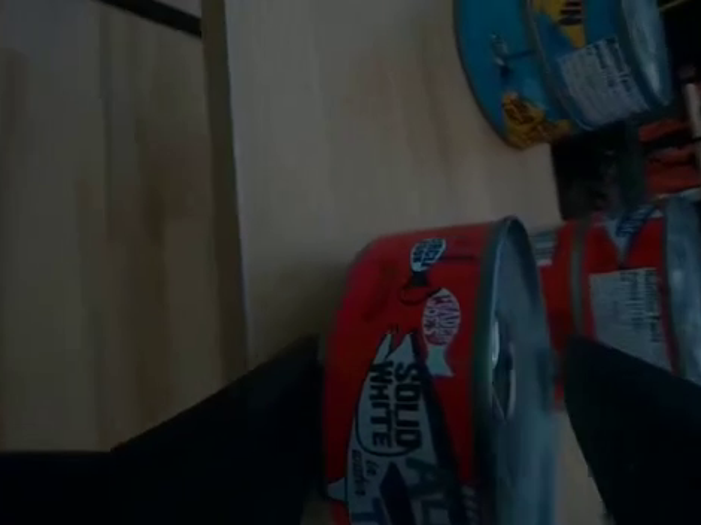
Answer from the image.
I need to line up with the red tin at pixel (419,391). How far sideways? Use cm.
Should be 0.7 cm left.
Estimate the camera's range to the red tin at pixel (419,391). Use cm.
The red tin at pixel (419,391) sits about 8.4 cm away.
